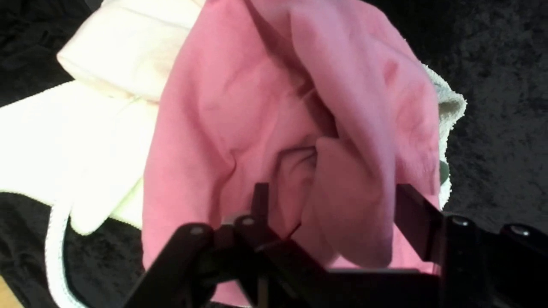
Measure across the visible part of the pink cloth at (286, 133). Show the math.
True size ≈ 16.3 cm
Edge pixels: (155, 132), (438, 136)
Size in the image = sqrt((438 - 155)^2 + (136 - 132)^2) = 283 px
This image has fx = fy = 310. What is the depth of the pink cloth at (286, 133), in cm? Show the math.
Distance from the camera = focal length * true size / size in the image = 310 * 16.3 / 283 = 17.9 cm
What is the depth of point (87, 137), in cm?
27.1
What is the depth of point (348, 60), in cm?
15.1
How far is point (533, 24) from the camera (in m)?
0.288
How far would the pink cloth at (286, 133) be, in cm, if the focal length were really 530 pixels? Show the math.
Distance from the camera = focal length * true size / size in the image = 530 * 16.3 / 283 = 30.5 cm
